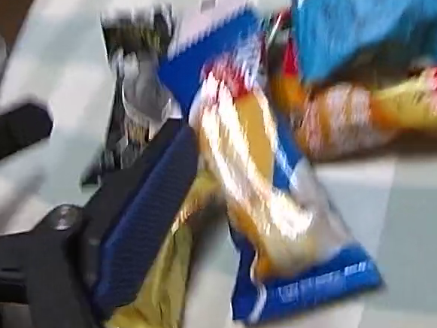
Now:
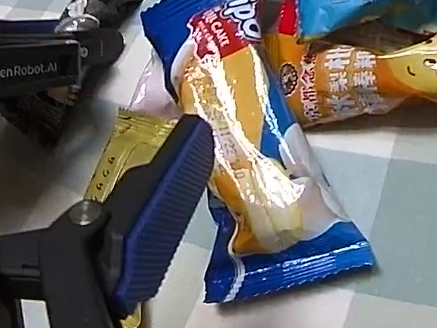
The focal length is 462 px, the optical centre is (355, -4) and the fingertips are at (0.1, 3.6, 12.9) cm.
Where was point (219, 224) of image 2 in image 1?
[241, 252]
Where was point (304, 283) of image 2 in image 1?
[319, 301]
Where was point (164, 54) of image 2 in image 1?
[182, 103]
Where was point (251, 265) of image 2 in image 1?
[271, 287]
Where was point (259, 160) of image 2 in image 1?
[272, 194]
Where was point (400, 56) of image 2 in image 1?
[392, 94]
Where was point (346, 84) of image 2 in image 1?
[345, 121]
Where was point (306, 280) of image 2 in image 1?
[320, 298]
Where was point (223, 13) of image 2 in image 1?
[233, 59]
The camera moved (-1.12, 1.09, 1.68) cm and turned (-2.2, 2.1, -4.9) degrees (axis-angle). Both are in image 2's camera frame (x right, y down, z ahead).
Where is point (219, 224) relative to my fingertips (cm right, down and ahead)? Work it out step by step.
Match in image 1: (241, 252)
Lens distortion: too large to triangulate
Depth by eye ≈ 14.6 cm
Right of the camera ≈ -4.9 cm
Down from the camera ≈ 8.2 cm
Offset = (right, down, depth) - fingertips = (-4.9, 8.2, 14.6) - (0.1, 3.6, 12.9) = (-5.0, 4.6, 1.7) cm
Is that point where the fingertips would close? no
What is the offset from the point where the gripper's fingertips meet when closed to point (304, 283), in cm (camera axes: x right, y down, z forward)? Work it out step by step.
Match in image 1: (319, 301)
Lens distortion: too large to triangulate
Depth by eye ≈ 13.0 cm
Right of the camera ≈ -1.7 cm
Down from the camera ≈ 9.4 cm
Offset = (right, down, depth) - fingertips = (-1.7, 9.4, 13.0) - (0.1, 3.6, 12.9) = (-1.8, 5.8, 0.1) cm
Is that point where the fingertips would close? no
